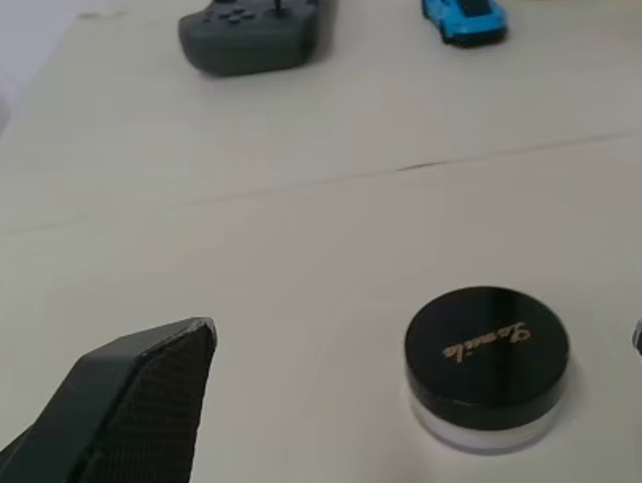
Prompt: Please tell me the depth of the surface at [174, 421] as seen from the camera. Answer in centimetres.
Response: 8.2 centimetres from the camera.

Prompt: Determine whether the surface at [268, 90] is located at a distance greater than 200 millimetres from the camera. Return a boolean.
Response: true

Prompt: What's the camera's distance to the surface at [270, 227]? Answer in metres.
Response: Approximately 0.306 metres.

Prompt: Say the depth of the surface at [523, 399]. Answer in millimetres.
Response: It's roughly 179 millimetres from the lens.

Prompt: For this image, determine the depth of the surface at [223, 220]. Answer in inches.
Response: Roughly 12.5 inches from the viewpoint.

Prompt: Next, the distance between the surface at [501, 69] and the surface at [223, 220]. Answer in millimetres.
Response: About 216 millimetres.

